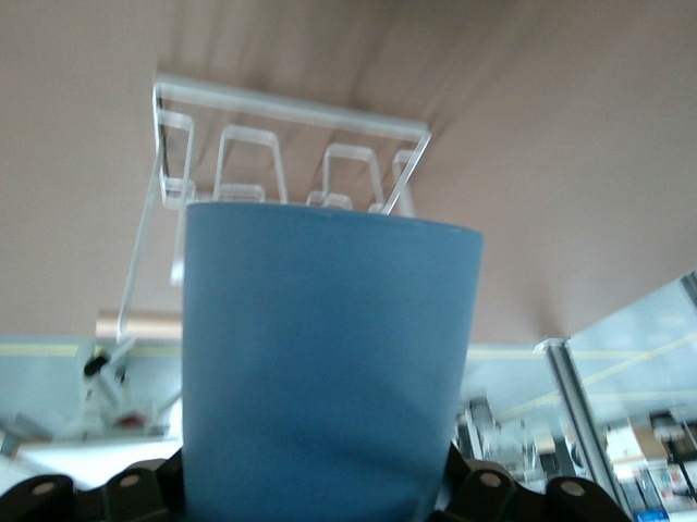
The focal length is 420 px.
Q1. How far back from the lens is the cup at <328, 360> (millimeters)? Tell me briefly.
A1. About 86 mm.

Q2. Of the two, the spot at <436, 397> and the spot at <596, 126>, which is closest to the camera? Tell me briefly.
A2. The spot at <436, 397>.

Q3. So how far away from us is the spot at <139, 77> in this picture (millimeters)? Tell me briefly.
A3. Its depth is about 305 mm.

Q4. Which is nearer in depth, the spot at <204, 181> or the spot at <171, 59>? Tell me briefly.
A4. It's the spot at <171, 59>.

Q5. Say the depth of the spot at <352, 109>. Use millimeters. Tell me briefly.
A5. I'd say 349 mm.

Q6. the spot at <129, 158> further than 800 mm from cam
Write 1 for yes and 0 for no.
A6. 0

